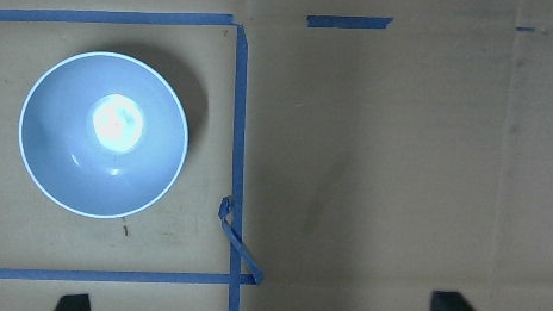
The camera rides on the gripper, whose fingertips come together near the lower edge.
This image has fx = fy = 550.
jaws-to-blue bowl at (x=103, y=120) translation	11.8 cm left, 0.3 cm up, 33.5 cm forward
